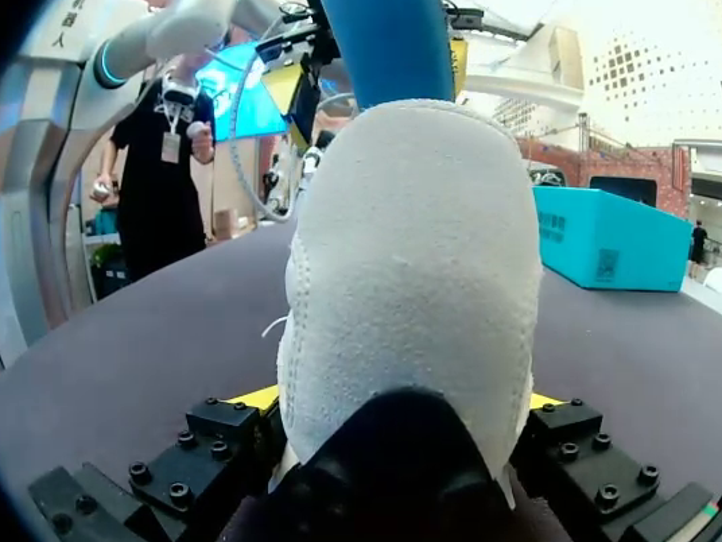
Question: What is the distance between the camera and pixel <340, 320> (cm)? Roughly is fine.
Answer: About 5 cm

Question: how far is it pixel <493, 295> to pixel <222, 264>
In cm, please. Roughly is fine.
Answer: About 43 cm

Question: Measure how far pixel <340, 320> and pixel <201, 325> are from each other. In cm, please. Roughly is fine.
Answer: About 22 cm

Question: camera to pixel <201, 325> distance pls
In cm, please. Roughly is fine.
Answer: About 22 cm

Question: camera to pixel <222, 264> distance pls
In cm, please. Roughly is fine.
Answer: About 41 cm

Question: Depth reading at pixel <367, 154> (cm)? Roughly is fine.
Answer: About 6 cm

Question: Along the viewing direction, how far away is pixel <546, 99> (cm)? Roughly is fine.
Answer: About 458 cm

